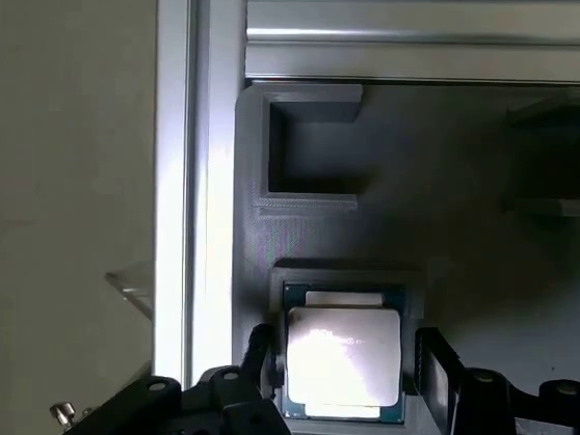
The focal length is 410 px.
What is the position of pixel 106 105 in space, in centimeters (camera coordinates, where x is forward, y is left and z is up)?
(95.9, 42.9, 26.3)

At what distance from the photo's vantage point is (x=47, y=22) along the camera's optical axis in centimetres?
96.0

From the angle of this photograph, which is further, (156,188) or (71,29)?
(71,29)

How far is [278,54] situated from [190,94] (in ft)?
0.129

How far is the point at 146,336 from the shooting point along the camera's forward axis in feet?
3.209

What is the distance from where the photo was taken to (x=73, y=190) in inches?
38.33

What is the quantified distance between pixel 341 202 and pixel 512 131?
0.080 metres

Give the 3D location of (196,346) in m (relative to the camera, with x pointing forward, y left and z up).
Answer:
(0.176, 0.040, -0.055)

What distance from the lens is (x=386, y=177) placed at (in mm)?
157

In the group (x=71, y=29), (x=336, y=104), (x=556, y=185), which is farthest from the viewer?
(x=71, y=29)

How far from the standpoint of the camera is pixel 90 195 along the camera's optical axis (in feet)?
3.185

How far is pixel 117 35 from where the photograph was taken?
0.949 meters

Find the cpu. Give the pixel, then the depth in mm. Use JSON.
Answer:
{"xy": [342, 360], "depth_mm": 148}

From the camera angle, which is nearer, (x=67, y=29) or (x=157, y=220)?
(x=157, y=220)

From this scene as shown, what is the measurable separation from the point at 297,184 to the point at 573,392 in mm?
106

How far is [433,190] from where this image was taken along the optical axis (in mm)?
155

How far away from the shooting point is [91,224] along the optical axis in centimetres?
97.4

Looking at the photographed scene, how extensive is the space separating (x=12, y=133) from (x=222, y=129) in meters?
1.044
